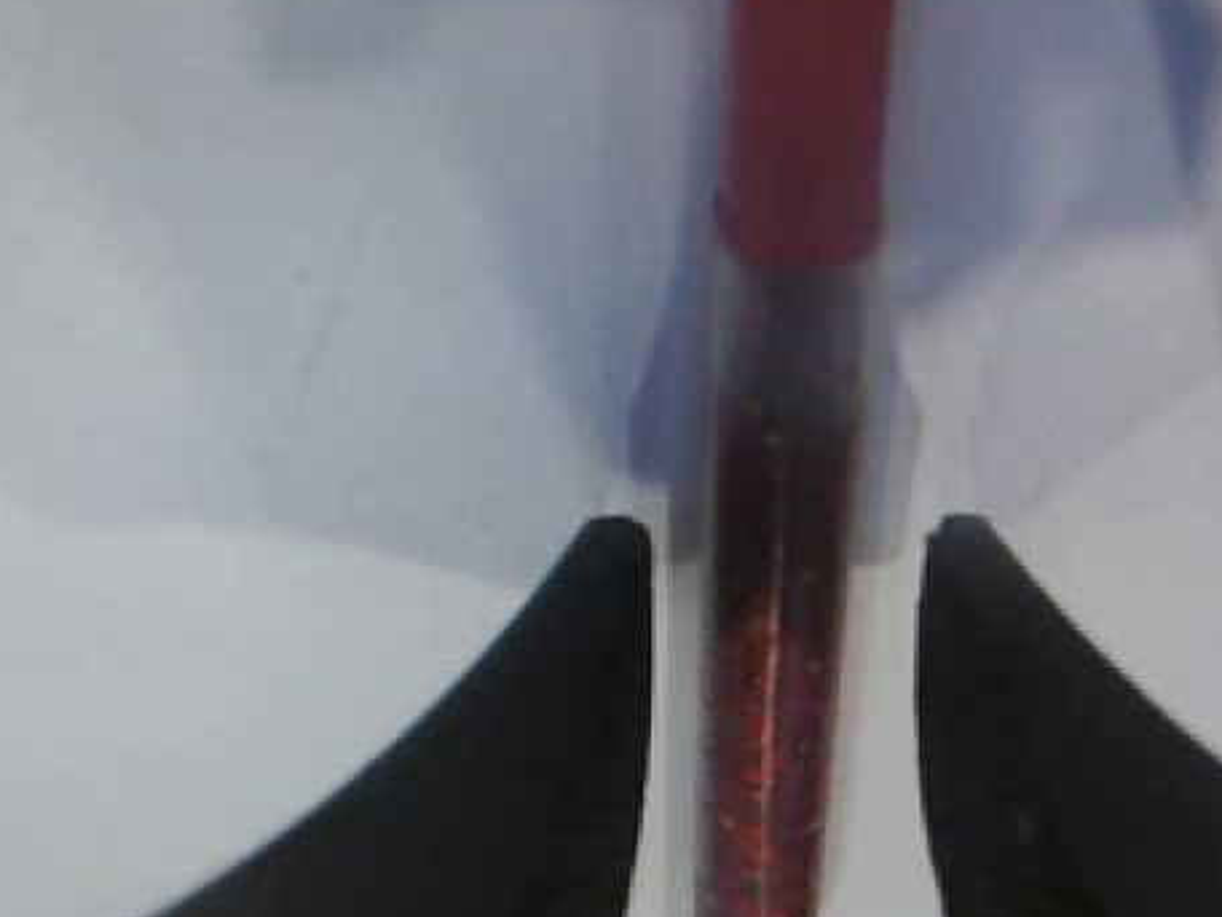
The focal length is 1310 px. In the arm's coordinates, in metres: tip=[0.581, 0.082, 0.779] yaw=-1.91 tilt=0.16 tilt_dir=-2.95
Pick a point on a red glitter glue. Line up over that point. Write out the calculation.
Red glitter glue: at (786, 470)
Where the gripper would land: (786, 612)
Error right in the picture ≈ 0.000 m
Error up in the picture ≈ 0.016 m
Picture right, in the arm's axes = (cos(yaw), sin(yaw)) = (cos(-1.91), sin(-1.91)) = (-0.333, -0.943)
Picture up, in the arm's axes = (-sin(yaw), cos(yaw)) = (0.943, -0.333)
Move = error right × picture right + error up × picture up = 0.000 × (-0.333, -0.943) + 0.016 × (0.943, -0.333) = (0.015, -0.005) m
New position = tip + move = (0.581, 0.082) + (0.015, -0.005) = (0.596, 0.077) m
Distance to move = √(0.015² + (-0.005)²) = 0.016 m
Lined up before the move (within 0.02 m)? 0.016 < 0.02, so yes
